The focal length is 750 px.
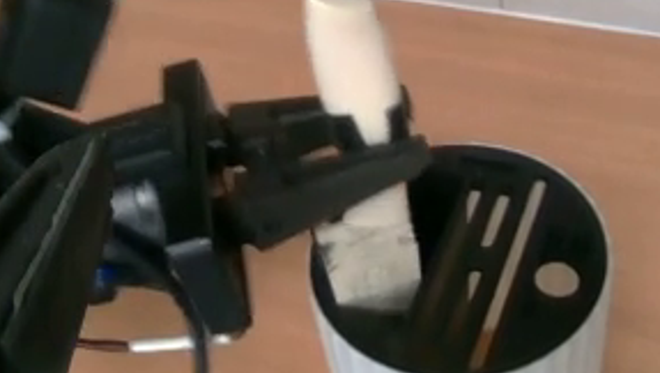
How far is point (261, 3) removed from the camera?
960 millimetres

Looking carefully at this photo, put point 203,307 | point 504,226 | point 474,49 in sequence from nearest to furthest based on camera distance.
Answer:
point 203,307
point 504,226
point 474,49

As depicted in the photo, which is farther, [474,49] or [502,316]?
[474,49]

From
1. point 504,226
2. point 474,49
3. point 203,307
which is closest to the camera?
point 203,307

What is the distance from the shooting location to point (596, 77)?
29.64 inches

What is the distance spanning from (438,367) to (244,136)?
0.136 m

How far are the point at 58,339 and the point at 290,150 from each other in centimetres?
22.4

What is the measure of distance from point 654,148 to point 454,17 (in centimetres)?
28.2

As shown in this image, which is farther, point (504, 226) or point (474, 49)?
point (474, 49)

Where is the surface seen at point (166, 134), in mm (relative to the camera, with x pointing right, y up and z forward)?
(-60, 19, 280)

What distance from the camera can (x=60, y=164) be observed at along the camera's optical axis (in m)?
0.113

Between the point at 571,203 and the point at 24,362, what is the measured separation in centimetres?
32.3

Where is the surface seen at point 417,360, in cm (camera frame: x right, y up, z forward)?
(4.0, -7.9, 34.3)

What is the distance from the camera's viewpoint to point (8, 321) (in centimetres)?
8.7

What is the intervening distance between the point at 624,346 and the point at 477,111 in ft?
1.010

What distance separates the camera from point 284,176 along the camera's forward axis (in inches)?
11.94

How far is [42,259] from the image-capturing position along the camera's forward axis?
96 millimetres

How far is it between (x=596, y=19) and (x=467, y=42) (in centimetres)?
13.7

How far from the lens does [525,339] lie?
33.8 centimetres

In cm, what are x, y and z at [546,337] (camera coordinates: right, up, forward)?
(9.7, -6.8, 33.6)

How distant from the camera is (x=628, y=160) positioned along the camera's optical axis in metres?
0.676

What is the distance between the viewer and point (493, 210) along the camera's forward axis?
0.378 meters
